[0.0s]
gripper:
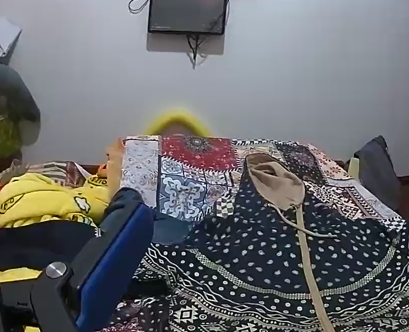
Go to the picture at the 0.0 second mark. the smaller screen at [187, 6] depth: 1.40 m
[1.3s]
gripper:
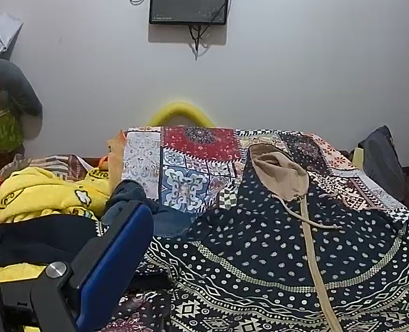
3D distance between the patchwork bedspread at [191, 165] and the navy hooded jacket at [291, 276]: 0.44 m
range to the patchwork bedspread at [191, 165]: 0.85 m
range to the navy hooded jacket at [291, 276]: 0.49 m
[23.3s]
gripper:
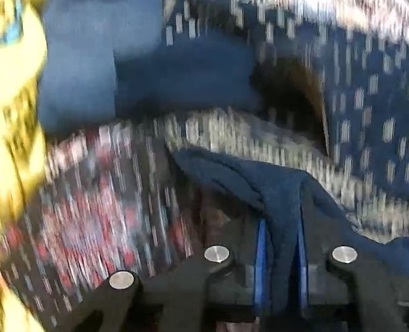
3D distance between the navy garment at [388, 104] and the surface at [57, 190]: 0.32 m
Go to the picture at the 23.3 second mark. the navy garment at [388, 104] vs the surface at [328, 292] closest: the surface at [328, 292]
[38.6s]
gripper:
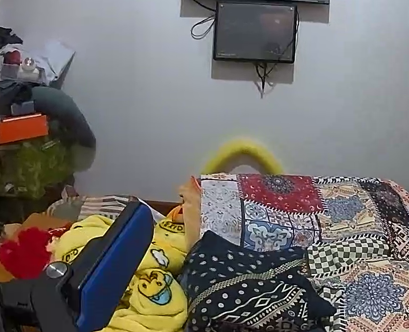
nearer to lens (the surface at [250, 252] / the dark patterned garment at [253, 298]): the dark patterned garment at [253, 298]
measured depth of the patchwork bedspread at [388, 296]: 0.45 m
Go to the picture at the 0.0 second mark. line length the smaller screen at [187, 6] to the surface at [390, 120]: 1.46 m
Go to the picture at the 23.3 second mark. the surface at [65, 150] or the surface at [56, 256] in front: the surface at [56, 256]
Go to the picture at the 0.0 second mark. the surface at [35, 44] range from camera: 1.52 m
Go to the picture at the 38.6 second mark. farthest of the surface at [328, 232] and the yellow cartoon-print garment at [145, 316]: the surface at [328, 232]
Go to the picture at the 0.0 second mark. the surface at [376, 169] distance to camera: 1.61 m
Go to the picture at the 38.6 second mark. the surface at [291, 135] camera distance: 1.57 m
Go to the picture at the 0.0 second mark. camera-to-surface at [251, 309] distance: 0.43 m
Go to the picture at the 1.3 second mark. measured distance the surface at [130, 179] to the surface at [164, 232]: 0.17 m
